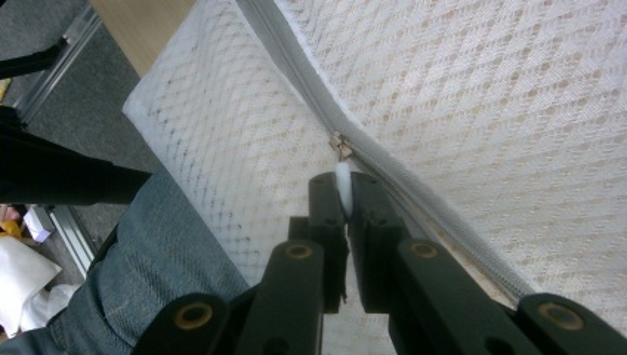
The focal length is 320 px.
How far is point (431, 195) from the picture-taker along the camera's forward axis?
0.365 ft

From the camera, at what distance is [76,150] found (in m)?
0.95

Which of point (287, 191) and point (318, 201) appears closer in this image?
point (318, 201)

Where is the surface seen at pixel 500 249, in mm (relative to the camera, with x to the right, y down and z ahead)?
(71, 27, 121)

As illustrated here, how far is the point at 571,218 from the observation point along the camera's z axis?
11.3 centimetres

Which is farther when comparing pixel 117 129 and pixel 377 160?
pixel 117 129

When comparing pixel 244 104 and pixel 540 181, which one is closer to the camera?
pixel 540 181

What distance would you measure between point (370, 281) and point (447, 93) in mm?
83

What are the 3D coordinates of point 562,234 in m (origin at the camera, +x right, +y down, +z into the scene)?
(0.090, 0.021, 0.114)

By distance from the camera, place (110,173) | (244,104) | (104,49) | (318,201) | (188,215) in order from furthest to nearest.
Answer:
(104,49) → (110,173) → (188,215) → (244,104) → (318,201)

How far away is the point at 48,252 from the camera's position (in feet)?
3.28

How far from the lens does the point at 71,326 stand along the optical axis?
23.6 centimetres

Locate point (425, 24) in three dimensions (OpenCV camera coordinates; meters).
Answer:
(0.044, -0.060, 0.125)

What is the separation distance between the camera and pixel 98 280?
247 millimetres

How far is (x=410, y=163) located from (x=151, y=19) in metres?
0.15

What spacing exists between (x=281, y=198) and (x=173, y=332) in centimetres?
9.5

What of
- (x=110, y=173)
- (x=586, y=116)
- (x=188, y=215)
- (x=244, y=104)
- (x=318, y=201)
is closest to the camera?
(x=318, y=201)

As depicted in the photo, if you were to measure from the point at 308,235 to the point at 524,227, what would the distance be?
0.292ft

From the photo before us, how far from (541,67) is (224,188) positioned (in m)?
0.14

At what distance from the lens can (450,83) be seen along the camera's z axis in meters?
0.12

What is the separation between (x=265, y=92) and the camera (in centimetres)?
14.3

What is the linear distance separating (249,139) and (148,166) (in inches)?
33.14

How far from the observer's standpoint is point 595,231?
0.11 meters
